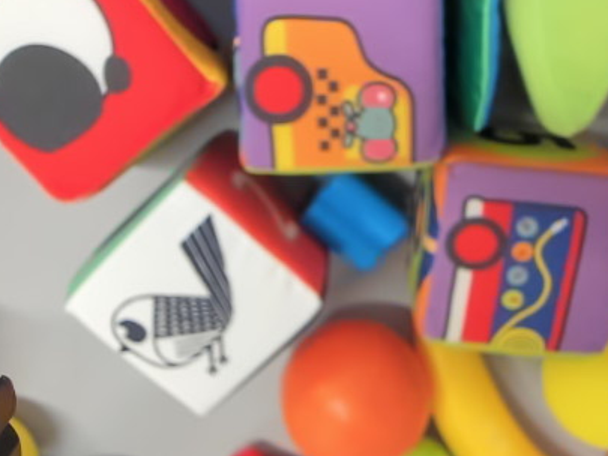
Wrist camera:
Prompt: Suppose a straight sweep across the picture passes the small blue block seen at column 355, row 219 and then the yellow banana. Does it end on the right or left side?
Response: Right

Prompt: With x set to the red-and-white cube seen at column 77, row 57's center column, would img[:, x:] contain the yellow banana's center?
Response: Yes

Prompt: Which is nearer to bumping into the top border of the picture: the small blue block seen at column 355, row 219 or the orange ball?
Response: The small blue block

Prompt: If the purple cube seen at column 524, row 257 is handed over to where the small blue block seen at column 355, row 219 sits, which way does it travel in the image, left or right?
Response: Left

Prompt: If someone looks at this photo as it is, which side, left or right, should they search for the purple cube seen at column 524, row 257?
Response: Right

